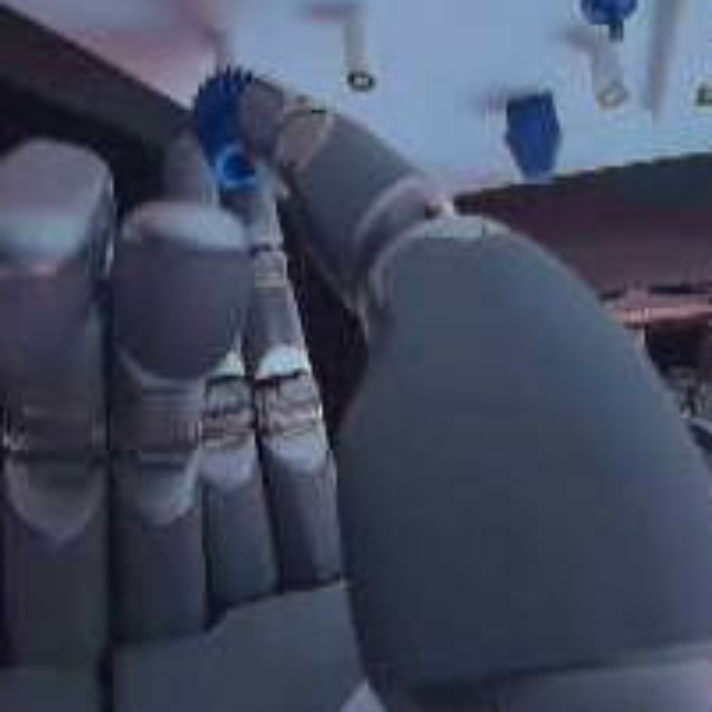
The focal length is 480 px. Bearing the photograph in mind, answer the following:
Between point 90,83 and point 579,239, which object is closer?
point 90,83

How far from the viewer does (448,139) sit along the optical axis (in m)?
0.19

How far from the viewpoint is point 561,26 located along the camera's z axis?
0.386 ft

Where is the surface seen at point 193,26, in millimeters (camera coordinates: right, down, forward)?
(-46, -73, 115)

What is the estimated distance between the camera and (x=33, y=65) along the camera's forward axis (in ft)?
0.39

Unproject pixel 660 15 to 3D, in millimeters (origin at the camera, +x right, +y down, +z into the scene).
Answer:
(87, -75, 104)

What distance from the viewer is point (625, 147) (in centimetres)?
18.7

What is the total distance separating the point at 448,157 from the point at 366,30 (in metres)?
0.09

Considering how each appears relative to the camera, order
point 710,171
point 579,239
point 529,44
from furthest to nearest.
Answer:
1. point 579,239
2. point 710,171
3. point 529,44

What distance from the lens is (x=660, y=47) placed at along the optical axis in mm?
115

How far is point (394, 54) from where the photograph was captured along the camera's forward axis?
134 millimetres

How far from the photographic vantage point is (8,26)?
0.10m

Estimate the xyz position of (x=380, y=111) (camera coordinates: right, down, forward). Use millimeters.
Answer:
(9, -71, 165)

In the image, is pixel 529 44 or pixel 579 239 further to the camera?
pixel 579 239

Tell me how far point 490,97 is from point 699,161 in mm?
132

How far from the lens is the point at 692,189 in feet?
0.75

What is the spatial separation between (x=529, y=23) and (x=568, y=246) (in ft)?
0.85

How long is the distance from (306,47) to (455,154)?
0.305ft

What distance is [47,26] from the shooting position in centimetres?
10.4

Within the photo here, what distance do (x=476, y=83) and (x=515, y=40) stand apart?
0.076 feet

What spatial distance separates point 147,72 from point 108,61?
0.01 m

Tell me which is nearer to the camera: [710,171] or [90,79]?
[90,79]

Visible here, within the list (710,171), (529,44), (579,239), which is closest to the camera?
(529,44)
